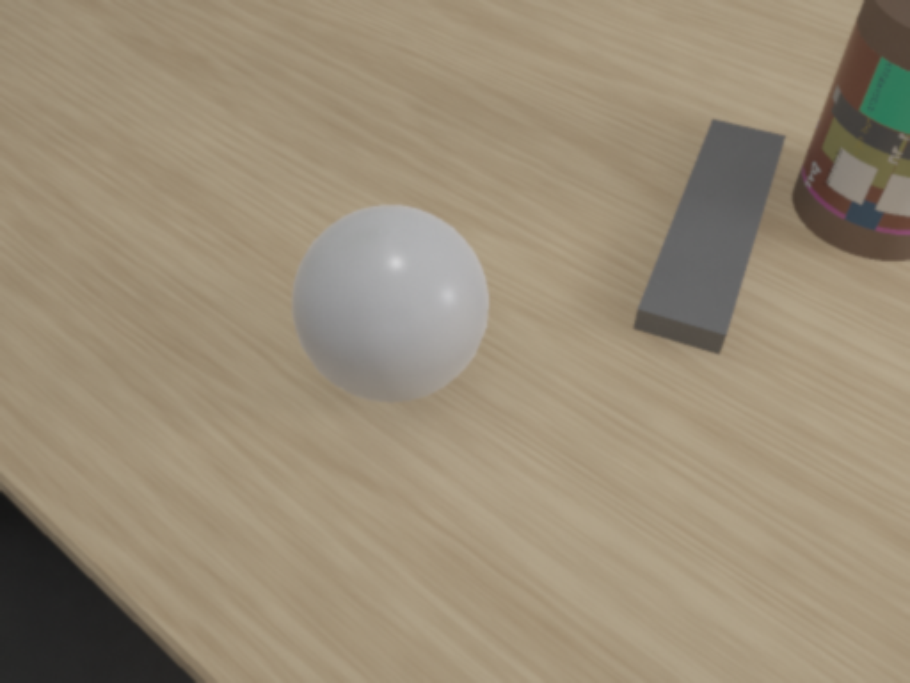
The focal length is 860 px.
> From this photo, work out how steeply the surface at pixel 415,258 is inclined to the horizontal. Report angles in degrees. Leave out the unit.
23
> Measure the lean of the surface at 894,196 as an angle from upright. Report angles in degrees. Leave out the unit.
0
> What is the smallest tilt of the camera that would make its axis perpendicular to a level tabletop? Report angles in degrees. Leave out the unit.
40
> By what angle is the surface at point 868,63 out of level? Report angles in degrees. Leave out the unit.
90
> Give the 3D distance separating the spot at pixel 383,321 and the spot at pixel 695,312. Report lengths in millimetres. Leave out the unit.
126
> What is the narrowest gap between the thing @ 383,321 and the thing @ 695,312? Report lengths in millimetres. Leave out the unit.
61
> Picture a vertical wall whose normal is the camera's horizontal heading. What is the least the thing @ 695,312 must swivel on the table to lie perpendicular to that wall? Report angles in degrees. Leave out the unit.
24
